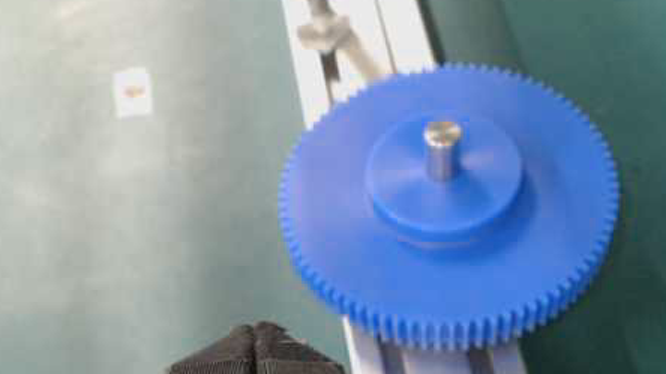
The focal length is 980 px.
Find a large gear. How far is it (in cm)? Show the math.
Location: (462, 262)
Edge pixels: (279, 207), (617, 207)
Apparent size = 617 - 279 = 338 px
Actual size ≈ 11.6 cm
Distance = focal length · actual size / apparent size = 980 · 11.6 / 338 = 33.6 cm
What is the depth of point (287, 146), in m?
0.435
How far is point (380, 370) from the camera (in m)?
0.357
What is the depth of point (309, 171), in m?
0.356
